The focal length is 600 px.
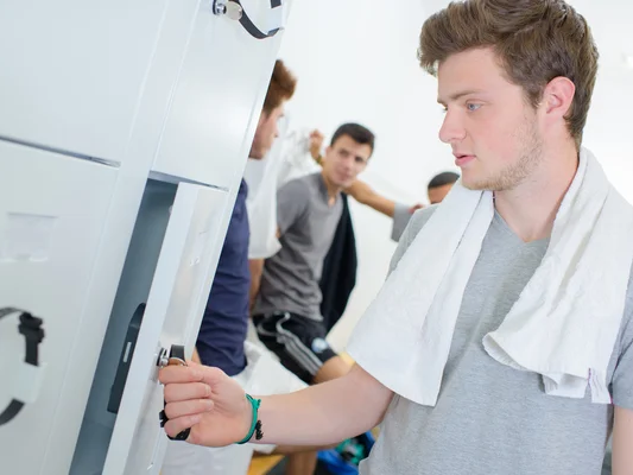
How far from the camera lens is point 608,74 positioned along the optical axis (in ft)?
13.3

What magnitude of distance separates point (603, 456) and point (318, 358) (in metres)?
1.54

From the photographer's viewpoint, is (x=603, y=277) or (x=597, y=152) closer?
(x=603, y=277)

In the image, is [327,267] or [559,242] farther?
[327,267]

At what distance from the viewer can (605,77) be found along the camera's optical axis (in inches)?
160

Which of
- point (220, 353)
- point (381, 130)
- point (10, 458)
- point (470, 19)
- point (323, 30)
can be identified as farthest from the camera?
point (381, 130)

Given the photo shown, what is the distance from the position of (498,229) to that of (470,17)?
35 centimetres

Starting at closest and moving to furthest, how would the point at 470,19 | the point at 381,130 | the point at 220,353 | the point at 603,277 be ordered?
1. the point at 603,277
2. the point at 470,19
3. the point at 220,353
4. the point at 381,130

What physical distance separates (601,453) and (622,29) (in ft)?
11.2

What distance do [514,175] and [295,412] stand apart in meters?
0.51

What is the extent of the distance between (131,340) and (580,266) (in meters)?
0.61

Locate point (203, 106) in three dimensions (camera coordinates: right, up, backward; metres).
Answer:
(-0.13, 0.15, -0.69)

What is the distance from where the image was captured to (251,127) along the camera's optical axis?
3.14 ft

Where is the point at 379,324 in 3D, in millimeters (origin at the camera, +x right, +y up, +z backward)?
(102, -142, -972)

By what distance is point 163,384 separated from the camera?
28.7 inches

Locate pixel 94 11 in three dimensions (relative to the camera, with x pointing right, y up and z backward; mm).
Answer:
(-168, 171, -450)

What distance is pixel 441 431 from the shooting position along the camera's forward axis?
0.86 m

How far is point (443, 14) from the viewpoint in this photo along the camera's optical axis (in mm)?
1024

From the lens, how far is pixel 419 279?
98cm

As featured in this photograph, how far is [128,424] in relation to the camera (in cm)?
59

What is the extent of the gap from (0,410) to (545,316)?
0.67m

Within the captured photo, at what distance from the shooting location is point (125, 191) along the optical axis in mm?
557
